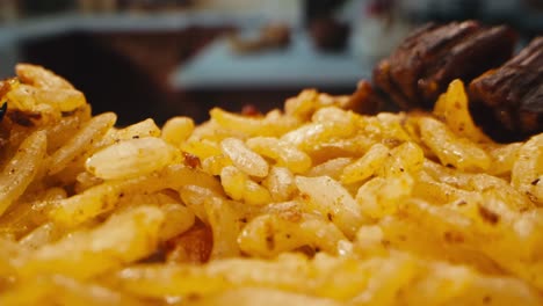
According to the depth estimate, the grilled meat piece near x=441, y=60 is 130 mm from the camera.
